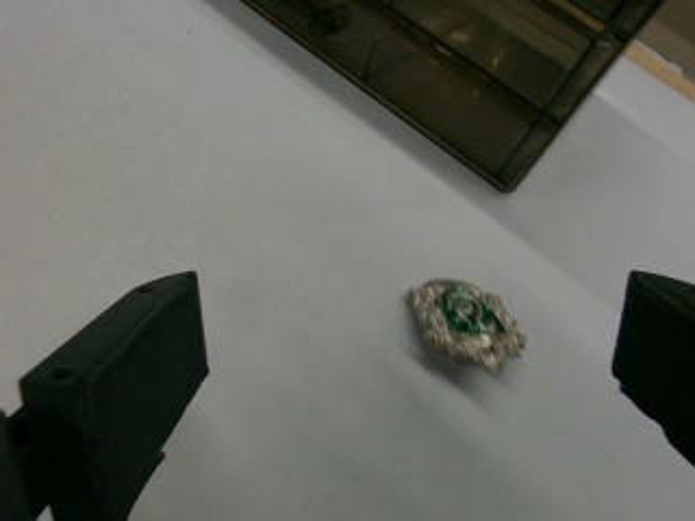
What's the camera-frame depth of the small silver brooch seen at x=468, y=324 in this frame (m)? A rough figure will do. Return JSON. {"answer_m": 0.14}
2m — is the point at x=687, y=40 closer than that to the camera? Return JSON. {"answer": true}
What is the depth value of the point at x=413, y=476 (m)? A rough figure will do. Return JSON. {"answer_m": 0.12}
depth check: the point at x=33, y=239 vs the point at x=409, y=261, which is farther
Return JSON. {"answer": "point at x=409, y=261"}
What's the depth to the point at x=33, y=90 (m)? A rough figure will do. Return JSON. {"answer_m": 0.16}
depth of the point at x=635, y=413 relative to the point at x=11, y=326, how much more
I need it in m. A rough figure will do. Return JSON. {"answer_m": 0.03}
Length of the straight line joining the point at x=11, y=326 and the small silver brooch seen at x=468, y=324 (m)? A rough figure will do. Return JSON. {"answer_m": 0.12}
